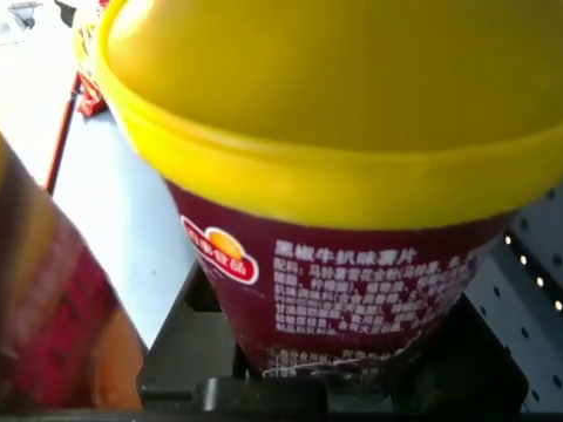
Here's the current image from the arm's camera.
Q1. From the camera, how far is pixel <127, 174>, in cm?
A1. About 35.2 cm

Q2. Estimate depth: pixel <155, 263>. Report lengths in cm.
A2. About 29.0 cm

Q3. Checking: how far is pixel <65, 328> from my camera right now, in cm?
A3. About 11.5 cm

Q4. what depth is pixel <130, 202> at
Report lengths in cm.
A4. About 32.9 cm

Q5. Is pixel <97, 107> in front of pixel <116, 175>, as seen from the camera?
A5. Nope

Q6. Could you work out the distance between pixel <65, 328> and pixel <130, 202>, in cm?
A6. About 22.7 cm

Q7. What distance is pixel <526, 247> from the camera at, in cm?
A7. About 21.7 cm

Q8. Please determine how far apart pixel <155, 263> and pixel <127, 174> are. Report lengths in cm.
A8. About 10.7 cm

